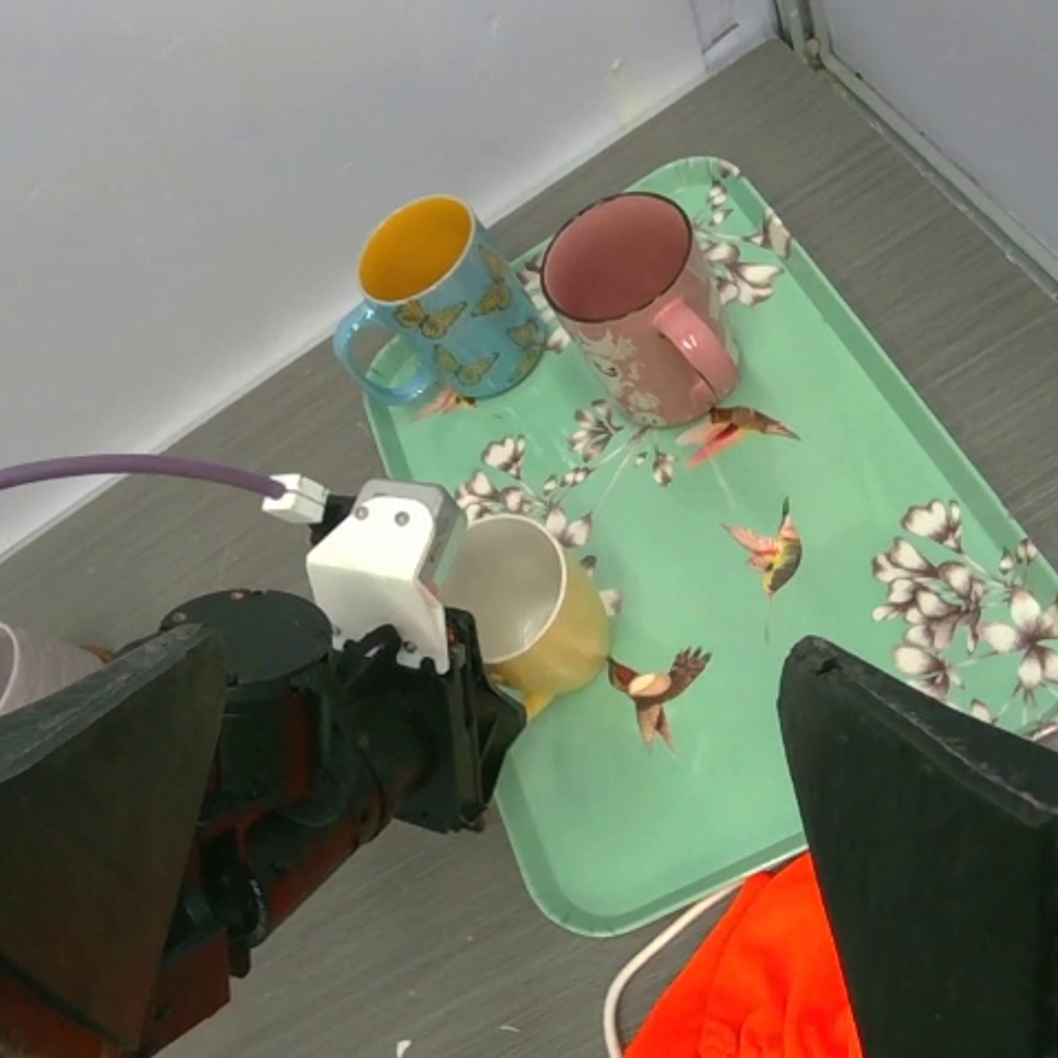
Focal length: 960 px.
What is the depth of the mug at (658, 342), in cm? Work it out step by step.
Real size ≈ 13.7 cm
Edge pixels: (591, 206), (696, 417)
Apparent size = √((696 − 591)² + (417 − 206)²) = 236 px
Depth = focal length × real size ÷ apparent size = 960 × 13.7 ÷ 236 = 55.7 cm
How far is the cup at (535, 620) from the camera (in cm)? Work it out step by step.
Real size ≈ 10.8 cm
Edge pixels: (472, 523), (578, 686)
Apparent size = √((578 − 472)² + (686 − 523)²) = 194 px
Depth = focal length × real size ÷ apparent size = 960 × 10.8 ÷ 194 = 53.4 cm
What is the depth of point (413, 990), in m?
0.53
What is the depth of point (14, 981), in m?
0.09
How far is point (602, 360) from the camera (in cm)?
53.9
